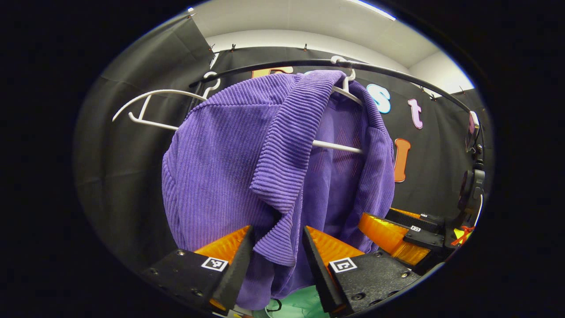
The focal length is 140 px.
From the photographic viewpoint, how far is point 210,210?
0.104 metres

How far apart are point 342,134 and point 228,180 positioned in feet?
0.562

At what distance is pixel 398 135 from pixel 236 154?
869 mm

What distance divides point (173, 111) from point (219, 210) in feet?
2.202

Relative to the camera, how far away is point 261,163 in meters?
0.103

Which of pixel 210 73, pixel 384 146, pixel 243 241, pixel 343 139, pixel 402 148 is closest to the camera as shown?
pixel 243 241

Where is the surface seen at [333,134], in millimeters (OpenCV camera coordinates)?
(76, -42, 193)

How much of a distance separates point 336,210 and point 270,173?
160 mm

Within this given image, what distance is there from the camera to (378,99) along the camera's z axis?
2.090ft

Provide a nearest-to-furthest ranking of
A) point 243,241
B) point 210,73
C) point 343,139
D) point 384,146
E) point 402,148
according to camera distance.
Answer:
1. point 243,241
2. point 384,146
3. point 343,139
4. point 210,73
5. point 402,148

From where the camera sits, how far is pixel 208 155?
4.16 inches

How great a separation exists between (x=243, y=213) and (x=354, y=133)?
19.2cm

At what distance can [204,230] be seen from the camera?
0.098m

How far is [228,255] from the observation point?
69 millimetres

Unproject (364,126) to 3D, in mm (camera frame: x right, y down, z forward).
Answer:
(123, -57, 178)

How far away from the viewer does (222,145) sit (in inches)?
4.36

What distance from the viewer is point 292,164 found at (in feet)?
0.362

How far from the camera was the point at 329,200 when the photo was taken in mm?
201

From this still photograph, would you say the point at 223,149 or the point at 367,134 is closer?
the point at 223,149

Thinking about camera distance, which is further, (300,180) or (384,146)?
(384,146)

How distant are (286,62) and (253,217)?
0.285 meters

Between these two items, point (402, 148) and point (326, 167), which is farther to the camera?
point (402, 148)

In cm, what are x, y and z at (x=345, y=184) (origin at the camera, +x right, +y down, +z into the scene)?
(9.8, 4.3, 20.0)
